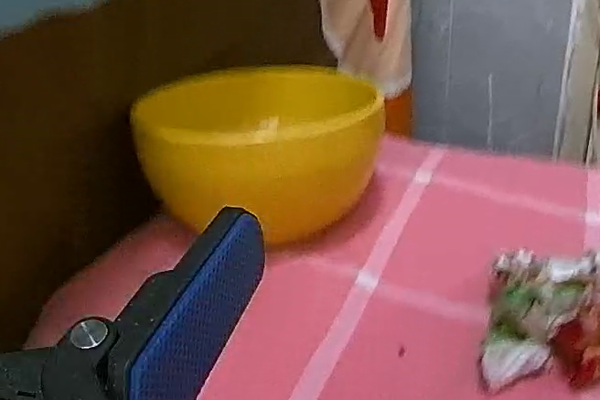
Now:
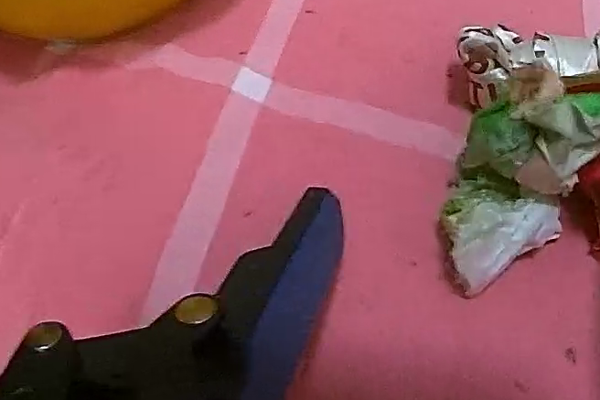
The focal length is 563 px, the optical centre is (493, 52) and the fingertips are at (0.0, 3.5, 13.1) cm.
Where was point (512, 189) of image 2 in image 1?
[518, 335]
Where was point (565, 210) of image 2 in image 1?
[552, 349]
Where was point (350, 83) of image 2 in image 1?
[427, 283]
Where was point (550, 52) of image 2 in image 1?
[548, 262]
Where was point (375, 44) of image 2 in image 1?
[443, 263]
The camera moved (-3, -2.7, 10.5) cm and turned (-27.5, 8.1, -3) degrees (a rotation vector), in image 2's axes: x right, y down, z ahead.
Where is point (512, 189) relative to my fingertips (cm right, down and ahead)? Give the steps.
In image 1: (518, 335)
Lens distortion: too large to triangulate
Depth by eye ≈ 13.0 cm
Right of the camera = (x - centre x) × depth / focal length = (512 - 493) × 13.0 / 563 = 0.4 cm
Down from the camera = (y - centre y) × depth / focal length = (189 - 52) × 13.0 / 563 = 3.2 cm
Offset = (right, down, depth) - fingertips = (0.4, 3.2, 13.0) - (0.0, 3.5, 13.1) = (0.4, -0.3, -0.1) cm
Would closing now pinch that exact spot? yes
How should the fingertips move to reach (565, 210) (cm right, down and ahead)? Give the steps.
In image 1: (552, 349)
Lens distortion: too large to triangulate
Depth by eye ≈ 14.6 cm
Right of the camera = (x - centre x) × depth / focal length = (565 - 493) × 14.6 / 563 = 1.9 cm
Down from the camera = (y - centre y) × depth / focal length = (210 - 52) × 14.6 / 563 = 4.1 cm
Offset = (right, down, depth) - fingertips = (1.9, 4.1, 14.6) - (0.0, 3.5, 13.1) = (1.9, 0.6, 1.5) cm
Would closing now pinch that exact spot? maybe
